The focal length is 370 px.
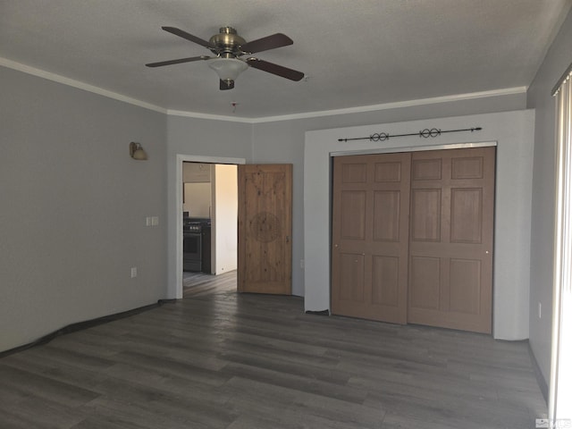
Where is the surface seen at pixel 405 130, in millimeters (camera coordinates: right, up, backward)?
(1380, 966, -4266)

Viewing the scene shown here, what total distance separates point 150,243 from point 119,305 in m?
0.89

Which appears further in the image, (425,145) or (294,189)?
(294,189)

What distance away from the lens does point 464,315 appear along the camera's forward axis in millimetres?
4094

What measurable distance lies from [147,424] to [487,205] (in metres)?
3.74

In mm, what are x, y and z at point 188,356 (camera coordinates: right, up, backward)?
(-916, -1325, -3451)

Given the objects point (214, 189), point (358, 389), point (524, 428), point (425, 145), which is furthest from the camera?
point (214, 189)

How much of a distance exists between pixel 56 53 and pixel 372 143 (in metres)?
3.33

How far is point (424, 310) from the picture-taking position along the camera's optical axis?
4297 mm

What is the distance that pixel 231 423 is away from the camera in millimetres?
2408

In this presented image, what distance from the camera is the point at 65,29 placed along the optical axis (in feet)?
9.32

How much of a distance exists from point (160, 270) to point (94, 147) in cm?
189

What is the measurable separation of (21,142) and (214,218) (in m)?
3.85

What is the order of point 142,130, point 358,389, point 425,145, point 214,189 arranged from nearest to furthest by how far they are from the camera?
point 358,389 < point 425,145 < point 142,130 < point 214,189

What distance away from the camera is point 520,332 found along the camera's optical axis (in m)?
3.82

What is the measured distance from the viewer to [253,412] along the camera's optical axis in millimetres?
2531

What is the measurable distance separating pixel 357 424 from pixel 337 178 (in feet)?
9.56

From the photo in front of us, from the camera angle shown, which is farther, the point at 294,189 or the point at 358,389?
the point at 294,189

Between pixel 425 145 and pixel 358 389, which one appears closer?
pixel 358 389

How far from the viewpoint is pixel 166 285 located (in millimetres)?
5359

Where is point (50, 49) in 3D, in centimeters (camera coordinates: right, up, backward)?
(-205, 143, -321)

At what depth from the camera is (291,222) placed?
18.5ft

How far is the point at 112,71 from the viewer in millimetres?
3752
